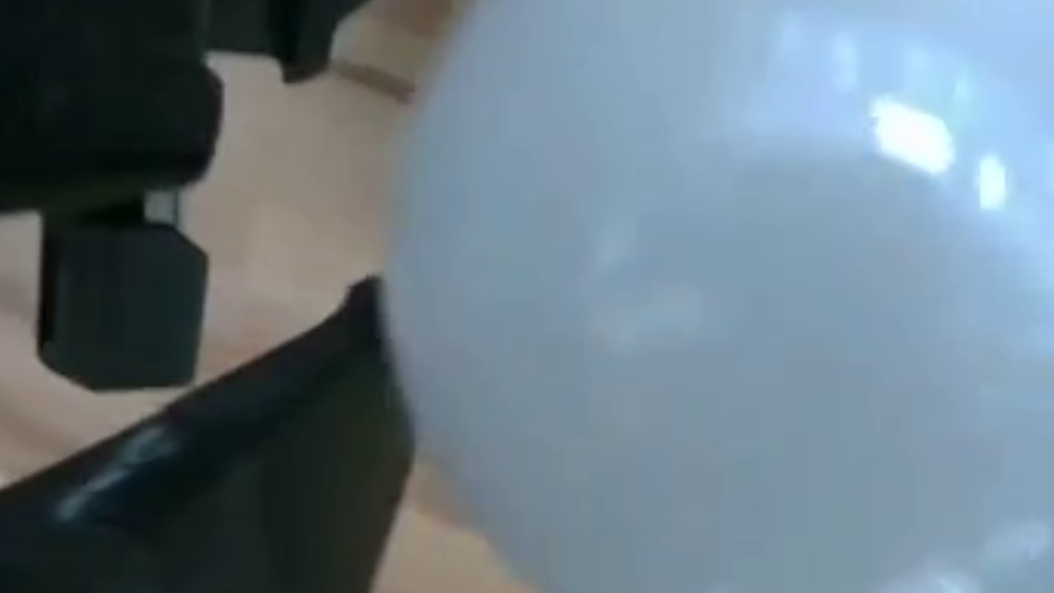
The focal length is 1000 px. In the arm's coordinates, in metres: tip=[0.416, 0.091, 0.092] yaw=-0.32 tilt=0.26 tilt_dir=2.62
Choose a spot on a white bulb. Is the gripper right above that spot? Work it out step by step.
White bulb: at (815, 274)
Spot straight below the gripper: (745, 330)
Error right in the picture ~ 0.010 m
Error up in the picture ~ 0.021 m
Picture right, in the arm's axes = (cos(yaw), sin(yaw)) = (cos(-0.32), sin(-0.32)) = (0.949, -0.315)
Picture up, in the arm's axes = (-sin(yaw), cos(yaw)) = (0.315, 0.949)
Move = error right * picture right + error up * picture up = 0.010 * (0.949, -0.315) + 0.021 * (0.315, 0.949) = (0.016, 0.017) m
Goal = tip + move = (0.416, 0.091) + (0.016, 0.017) = (0.432, 0.108) m
Length of the move = sqrt(0.016**2 + 0.017**2) = 0.023 m
Lined up (within 0.02 m)? 0.023 >= 0.02, so no
